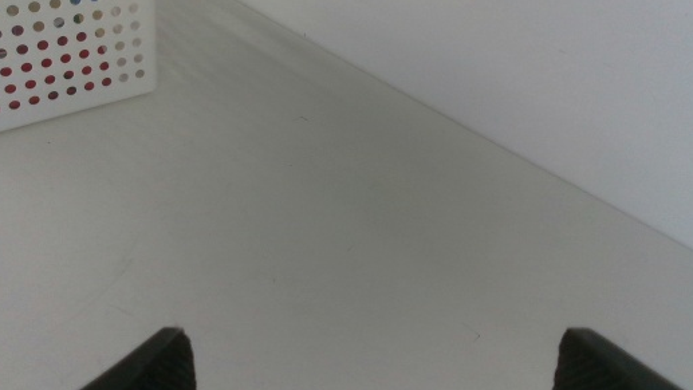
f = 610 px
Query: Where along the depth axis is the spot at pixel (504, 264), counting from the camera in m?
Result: ~0.469 m
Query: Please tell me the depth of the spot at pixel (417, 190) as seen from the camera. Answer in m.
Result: ~0.525 m
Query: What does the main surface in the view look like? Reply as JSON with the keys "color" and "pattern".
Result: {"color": "grey", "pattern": "plain with a few small dark marks"}
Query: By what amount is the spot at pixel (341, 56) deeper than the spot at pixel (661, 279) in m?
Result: ~0.220 m
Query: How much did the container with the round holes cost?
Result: The photo doesn't show what the container cost, so I can't tell.
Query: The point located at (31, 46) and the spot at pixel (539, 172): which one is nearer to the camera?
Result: The point located at (31, 46)
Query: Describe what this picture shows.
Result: A mostly empty, plain grey surface meets a pale wall or panel, with part of a white basket full of round holes at the top left and two dark gripper tips at the bottom edge.
